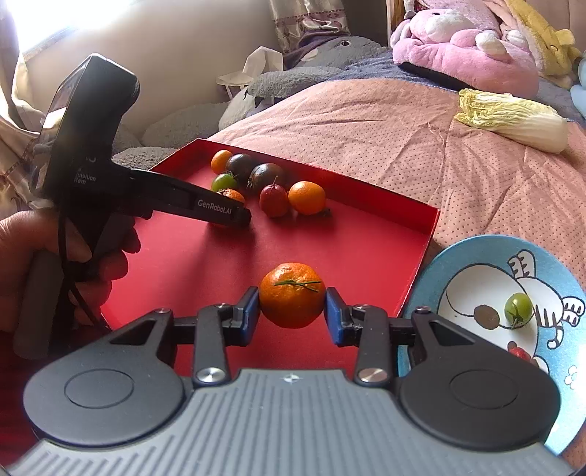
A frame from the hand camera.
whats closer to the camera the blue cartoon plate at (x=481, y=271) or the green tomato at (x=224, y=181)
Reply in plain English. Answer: I'd say the blue cartoon plate.
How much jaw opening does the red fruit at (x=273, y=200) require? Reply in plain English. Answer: Maybe 28 mm.
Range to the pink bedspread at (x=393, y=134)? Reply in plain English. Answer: Depth: 356 mm.
